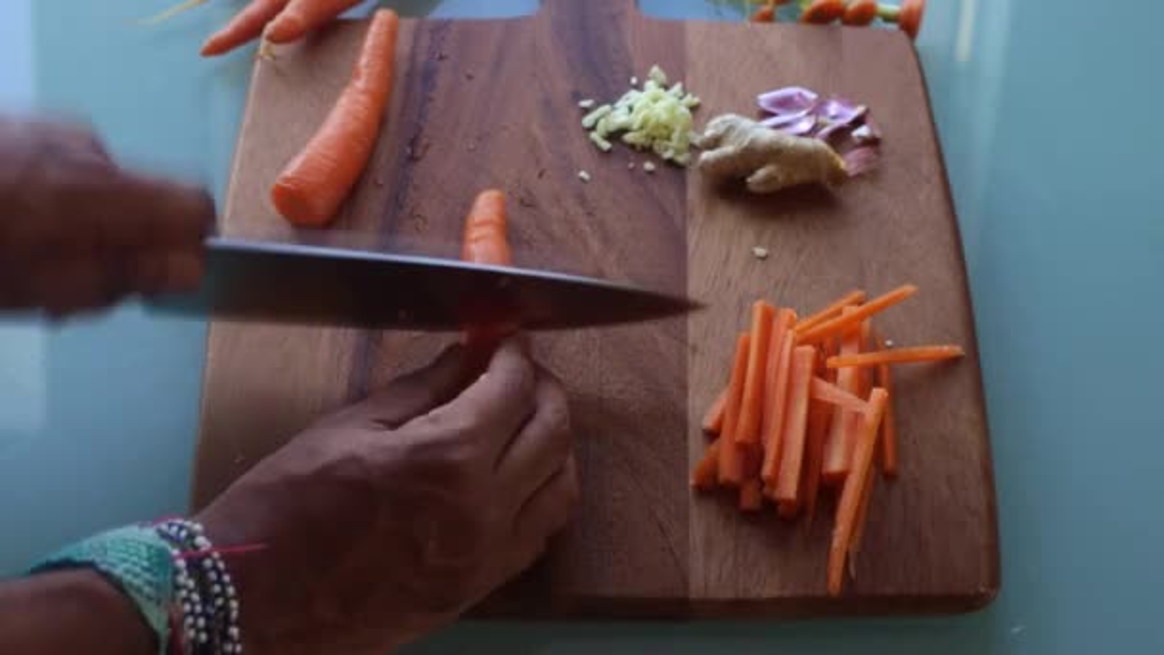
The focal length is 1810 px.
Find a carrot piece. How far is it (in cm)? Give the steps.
Position in the image: (854, 489)
Edges: (829, 594), (879, 387)
Size in the image = √((879 - 829)² + (594 - 387)²) = 213 px
Real size ≈ 8.0 cm
Depth = focal length × real size / size in the image = 1810 × 8.0 / 213 = 68.0 cm
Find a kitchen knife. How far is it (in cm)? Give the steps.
Position in the image: (401, 292)
Edges: (152, 299), (695, 307)
Size in the image = √((695 - 152)² + (307 - 299)²) = 543 px
Real size ≈ 20.1 cm
Depth = focal length × real size / size in the image = 1810 × 20.1 / 543 = 67.0 cm
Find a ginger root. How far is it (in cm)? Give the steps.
Position in the image: (766, 156)
Edges: (695, 142), (847, 171)
Size in the image = √((847 - 695)² + (171 - 142)²) = 155 px
Real size ≈ 6.7 cm
Depth = focal length × real size / size in the image = 1810 × 6.7 / 155 = 78.2 cm
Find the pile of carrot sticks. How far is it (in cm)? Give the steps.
Position in the image: (810, 414)
Edges: (776, 510), (856, 292)
Size in the image = √((856 - 776)² + (510 - 292)²) = 232 px
Real size ≈ 9.0 cm
Depth = focal length × real size / size in the image = 1810 × 9.0 / 232 = 70.2 cm
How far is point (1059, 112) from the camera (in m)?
0.862
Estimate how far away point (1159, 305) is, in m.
0.798
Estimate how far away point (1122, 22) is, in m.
0.899
